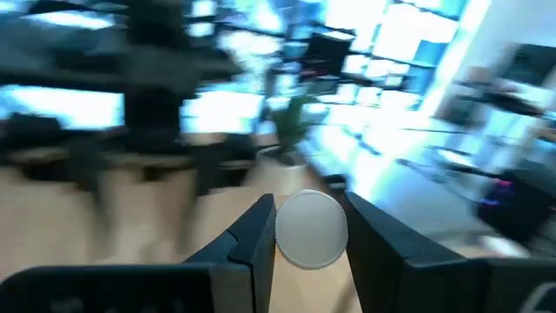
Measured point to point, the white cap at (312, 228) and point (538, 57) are 13.7 ft apart.
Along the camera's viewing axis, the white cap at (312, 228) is 0.3 ft out.
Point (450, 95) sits 12.1 ft from the camera.
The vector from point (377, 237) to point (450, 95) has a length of 14.1 ft.
